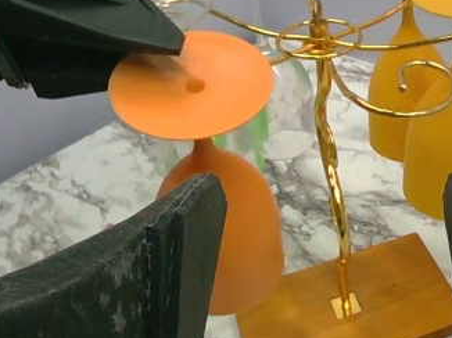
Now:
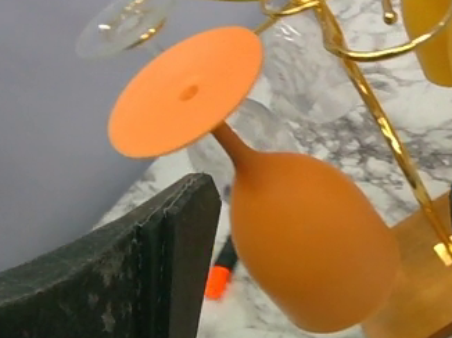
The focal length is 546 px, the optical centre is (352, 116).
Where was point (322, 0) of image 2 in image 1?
[329, 56]
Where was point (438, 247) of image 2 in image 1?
[335, 300]
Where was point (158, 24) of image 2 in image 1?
[185, 28]
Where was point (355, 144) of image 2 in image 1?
[275, 189]
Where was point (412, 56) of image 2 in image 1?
[346, 125]
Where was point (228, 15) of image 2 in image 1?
hidden
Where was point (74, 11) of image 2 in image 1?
out of view
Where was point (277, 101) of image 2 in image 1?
hidden
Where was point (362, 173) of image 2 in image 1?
hidden
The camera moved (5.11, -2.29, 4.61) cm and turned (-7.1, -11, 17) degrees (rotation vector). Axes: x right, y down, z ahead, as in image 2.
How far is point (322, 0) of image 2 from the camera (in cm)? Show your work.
Same point in image 1: (329, 56)
Lens distortion: small
Without the rotation = (329, 56) rotated by (7.1, 11, -17) degrees = (406, -20)
Parallax in x = 406 − 322 = 84 px
Pixels from centre = 406 − 352 = 54 px
Depth = (focal length × move right − pixels from centre × move ahead) / parallax = (546 × 5.11 − 54 × 4.61) / 84 = (2790.06 − 248.94) / 84 = 2541.12 / 84 = 30.3 cm
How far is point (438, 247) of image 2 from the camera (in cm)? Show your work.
Same point in image 1: (335, 300)
Lens distortion: small
Without the rotation = (335, 300) rotated by (7.1, 11, -17) degrees = (482, 213)
Parallax in x = 482 − 438 = 44 px
Pixels from centre = 482 − 352 = 130 px
Depth = (focal length × move right − pixels from centre × move ahead) / parallax = (546 × 5.11 − 130 × 4.61) / 44 = (2790.06 − 599.3) / 44 = 2190.76 / 44 = 49.8 cm
